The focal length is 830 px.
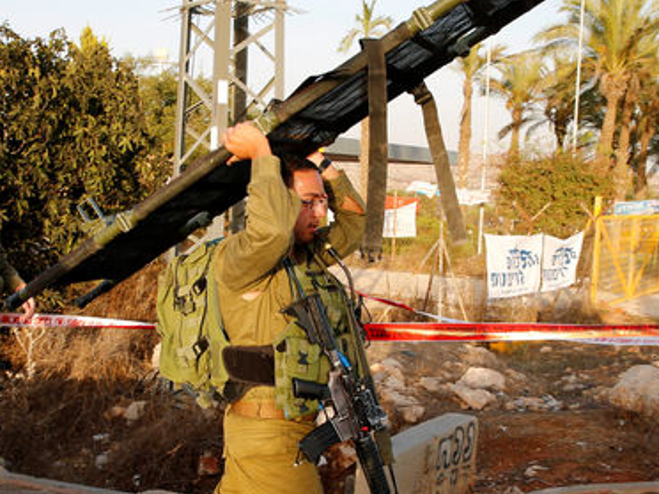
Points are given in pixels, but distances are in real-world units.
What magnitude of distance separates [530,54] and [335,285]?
120 ft

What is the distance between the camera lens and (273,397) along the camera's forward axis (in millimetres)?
2894

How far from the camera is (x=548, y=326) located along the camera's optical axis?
204 inches

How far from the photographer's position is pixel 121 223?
10.9ft

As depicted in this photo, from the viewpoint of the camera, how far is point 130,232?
3477mm

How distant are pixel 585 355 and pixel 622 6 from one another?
26187mm

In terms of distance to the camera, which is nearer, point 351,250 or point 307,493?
point 307,493

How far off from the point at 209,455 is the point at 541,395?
406cm

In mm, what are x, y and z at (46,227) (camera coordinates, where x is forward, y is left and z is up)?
(9151, 3182, 216)

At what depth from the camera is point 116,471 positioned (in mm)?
6804

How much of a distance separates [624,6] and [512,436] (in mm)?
30467

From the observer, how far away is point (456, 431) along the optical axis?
5.75m

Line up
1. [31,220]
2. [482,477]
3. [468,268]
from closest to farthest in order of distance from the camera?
[482,477], [31,220], [468,268]

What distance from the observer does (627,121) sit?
36088mm

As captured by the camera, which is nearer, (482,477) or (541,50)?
(482,477)

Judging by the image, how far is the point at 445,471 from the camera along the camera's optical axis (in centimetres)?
562

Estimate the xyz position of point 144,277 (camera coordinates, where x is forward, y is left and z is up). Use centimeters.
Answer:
(1018, 231, -38)

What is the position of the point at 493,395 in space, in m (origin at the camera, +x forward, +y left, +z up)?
(8.88, -1.73, -1.59)

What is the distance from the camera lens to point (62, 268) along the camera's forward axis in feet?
11.8

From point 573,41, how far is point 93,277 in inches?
1337

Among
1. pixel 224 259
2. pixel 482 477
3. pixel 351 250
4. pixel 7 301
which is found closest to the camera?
pixel 224 259

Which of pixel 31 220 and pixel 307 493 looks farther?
pixel 31 220

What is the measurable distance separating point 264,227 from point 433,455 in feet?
10.9
